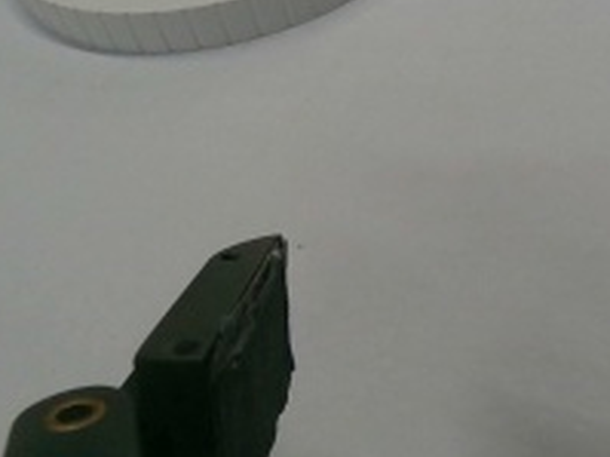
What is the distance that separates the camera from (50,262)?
0.19 meters

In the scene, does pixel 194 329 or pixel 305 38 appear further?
pixel 305 38

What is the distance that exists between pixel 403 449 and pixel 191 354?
76mm

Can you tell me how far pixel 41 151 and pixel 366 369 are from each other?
0.419 feet

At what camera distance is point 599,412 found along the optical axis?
0.13 metres

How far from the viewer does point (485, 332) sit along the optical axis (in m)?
0.14

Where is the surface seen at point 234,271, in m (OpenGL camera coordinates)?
(-0.009, -0.006, -0.091)

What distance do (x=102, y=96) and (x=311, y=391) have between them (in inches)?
5.11

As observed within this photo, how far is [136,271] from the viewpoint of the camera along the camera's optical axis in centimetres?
17.9

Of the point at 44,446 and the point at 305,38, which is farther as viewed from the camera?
the point at 305,38

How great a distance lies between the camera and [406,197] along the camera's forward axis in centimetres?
17.3

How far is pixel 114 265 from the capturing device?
182 millimetres

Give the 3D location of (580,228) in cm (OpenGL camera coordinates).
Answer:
(6.7, 0.0, -15.5)

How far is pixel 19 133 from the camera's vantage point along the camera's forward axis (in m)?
0.22

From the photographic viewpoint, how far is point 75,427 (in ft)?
0.23

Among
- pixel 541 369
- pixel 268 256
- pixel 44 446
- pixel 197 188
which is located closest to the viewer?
pixel 44 446

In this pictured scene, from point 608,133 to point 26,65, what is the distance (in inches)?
7.66

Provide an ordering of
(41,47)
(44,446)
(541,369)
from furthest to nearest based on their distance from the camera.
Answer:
(41,47) > (541,369) > (44,446)

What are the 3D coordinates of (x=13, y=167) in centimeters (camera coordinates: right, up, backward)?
(-8.5, 1.8, -21.5)

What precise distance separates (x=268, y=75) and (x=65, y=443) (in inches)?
6.50

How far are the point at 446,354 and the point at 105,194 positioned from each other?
0.356ft

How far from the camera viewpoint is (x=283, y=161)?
0.19 meters
